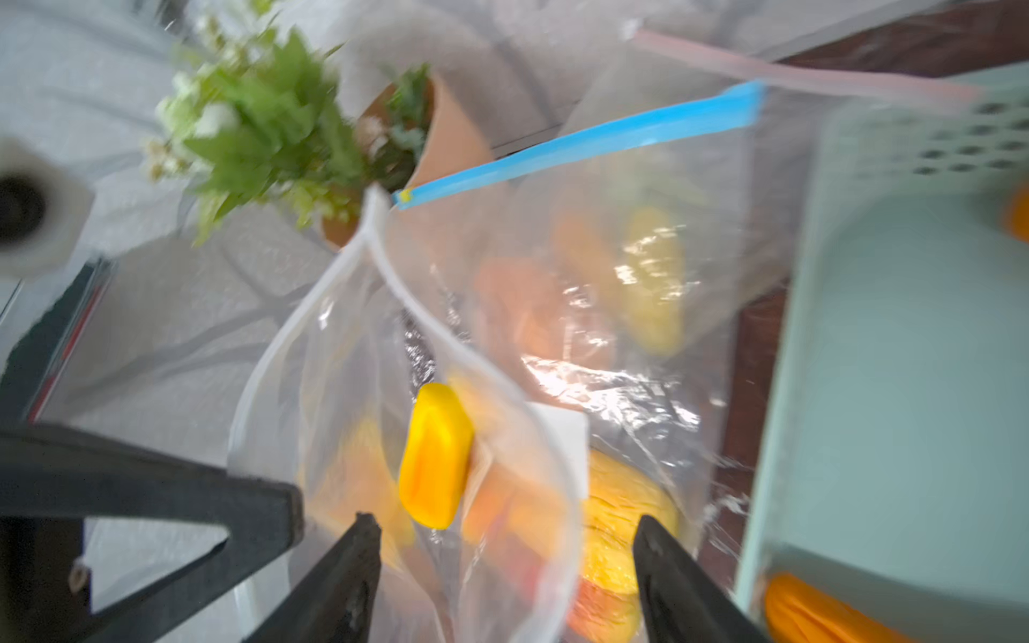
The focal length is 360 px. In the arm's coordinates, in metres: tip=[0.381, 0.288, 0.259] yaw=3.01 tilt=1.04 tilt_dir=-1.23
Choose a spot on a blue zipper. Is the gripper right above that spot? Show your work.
Blue zipper: at (583, 139)
Where the gripper would land: (704, 506)
Gap right in the picture ≈ 0.018 m (measured parallel to the ground, though from here the point appears left of the landing spot)
Gap up in the picture ≈ 0.154 m
Picture right, in the arm's axes = (cos(yaw), sin(yaw)) = (cos(3.01), sin(3.01)) = (-0.991, 0.131)
Picture up, in the arm's axes = (-sin(yaw), cos(yaw)) = (-0.131, -0.991)
Move = gap right × picture right + gap up × picture up = 0.018 × (-0.991, 0.131) + 0.154 × (-0.131, -0.991) = (-0.038, -0.150) m
Goal = tip + move = (0.381, 0.288) + (-0.038, -0.150) = (0.343, 0.138) m
Distance to move = √((-0.038)² + (-0.150)²) = 0.155 m
Lined up (within 0.02 m)? 0.155 ≥ 0.02, so no
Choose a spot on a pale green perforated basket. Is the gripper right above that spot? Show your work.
Pale green perforated basket: at (892, 333)
Where the gripper would land: (704, 506)
Gap right in the picture ≈ 0.131 m
Gap up in the picture ≈ 0.098 m
Picture right, in the arm's axes = (cos(yaw), sin(yaw)) = (cos(3.01), sin(3.01)) = (-0.991, 0.131)
Picture up, in the arm's axes = (-sin(yaw), cos(yaw)) = (-0.131, -0.991)
Move = gap right × picture right + gap up × picture up = 0.131 × (-0.991, 0.131) + 0.098 × (-0.131, -0.991) = (-0.143, -0.080) m
Goal = tip + move = (0.381, 0.288) + (-0.143, -0.080) = (0.238, 0.208) m
Distance to move = √((-0.143)² + (-0.080)²) = 0.164 m
Lined up (within 0.02 m)? 0.164 ≥ 0.02, so no
